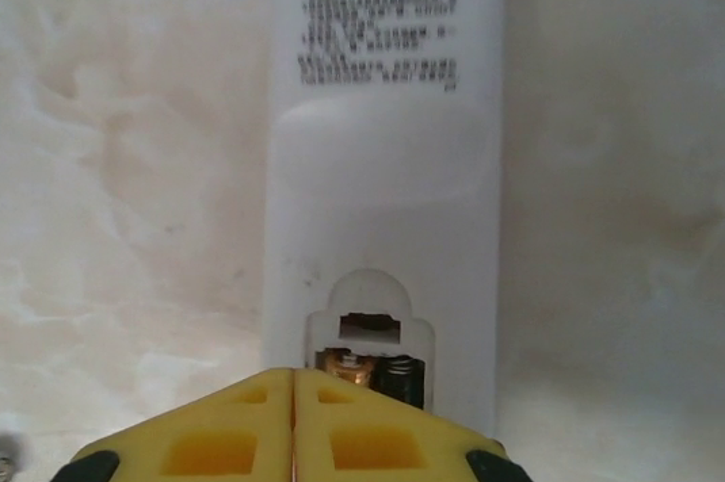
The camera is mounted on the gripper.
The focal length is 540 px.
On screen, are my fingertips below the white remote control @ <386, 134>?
Yes.
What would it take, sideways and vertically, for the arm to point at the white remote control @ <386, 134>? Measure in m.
0.018 meters right and 0.037 meters up.
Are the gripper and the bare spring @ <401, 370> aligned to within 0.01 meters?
no
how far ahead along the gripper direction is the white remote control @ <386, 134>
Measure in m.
Still 0.030 meters.
